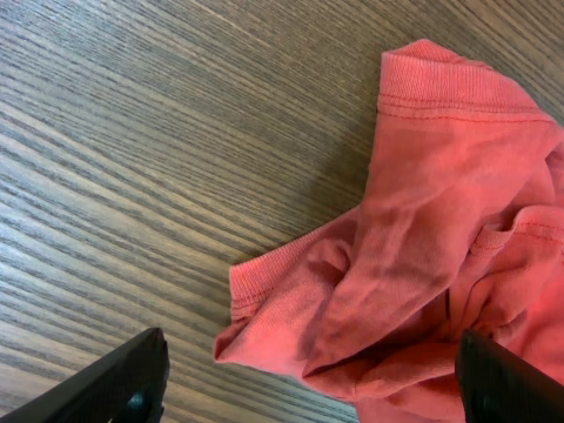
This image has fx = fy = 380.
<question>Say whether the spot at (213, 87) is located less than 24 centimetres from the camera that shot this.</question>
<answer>Yes</answer>
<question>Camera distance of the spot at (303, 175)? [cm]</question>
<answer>16.5 centimetres.</answer>
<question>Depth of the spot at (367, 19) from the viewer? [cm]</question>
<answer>Somewhere near 14.9 centimetres.</answer>
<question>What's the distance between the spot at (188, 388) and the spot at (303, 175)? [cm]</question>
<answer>I'd say 11.7 centimetres.</answer>
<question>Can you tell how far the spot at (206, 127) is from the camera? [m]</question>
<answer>0.153 metres from the camera.</answer>
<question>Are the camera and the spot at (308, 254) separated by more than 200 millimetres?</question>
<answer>No</answer>
